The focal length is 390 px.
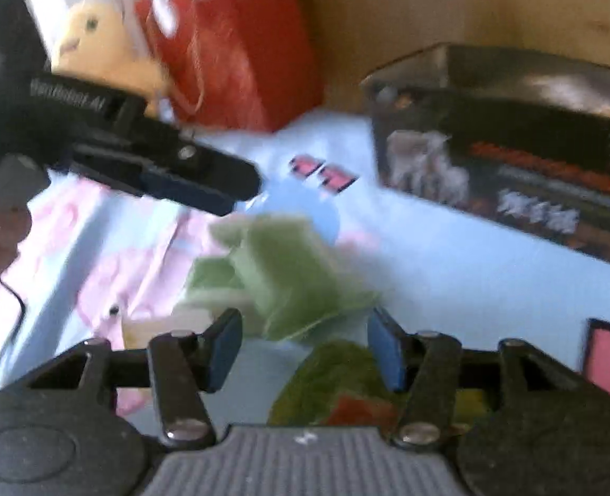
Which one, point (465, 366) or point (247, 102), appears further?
point (247, 102)

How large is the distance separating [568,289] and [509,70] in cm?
16.7

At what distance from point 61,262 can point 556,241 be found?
385 mm

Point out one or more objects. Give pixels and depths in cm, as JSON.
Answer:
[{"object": "soft green snack bags", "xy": [282, 275], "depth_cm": 18.5}]

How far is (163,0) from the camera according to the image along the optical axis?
1.062 ft

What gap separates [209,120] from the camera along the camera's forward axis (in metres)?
0.474

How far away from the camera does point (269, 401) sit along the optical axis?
0.171 m

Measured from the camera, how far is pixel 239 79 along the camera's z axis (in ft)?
1.293

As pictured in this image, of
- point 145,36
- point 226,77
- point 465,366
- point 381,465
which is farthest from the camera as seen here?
point 145,36

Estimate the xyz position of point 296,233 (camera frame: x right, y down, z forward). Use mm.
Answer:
(-5, -8, 208)

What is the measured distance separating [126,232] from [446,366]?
0.312m

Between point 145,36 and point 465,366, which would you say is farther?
point 145,36

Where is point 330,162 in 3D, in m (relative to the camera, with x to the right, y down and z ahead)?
(0.022, -0.074, 0.335)

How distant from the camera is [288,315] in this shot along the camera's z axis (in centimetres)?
17.8

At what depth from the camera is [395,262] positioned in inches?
8.72

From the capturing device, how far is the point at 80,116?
0.106 m

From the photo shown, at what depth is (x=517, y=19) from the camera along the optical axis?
257mm

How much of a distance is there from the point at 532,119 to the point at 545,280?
0.084m
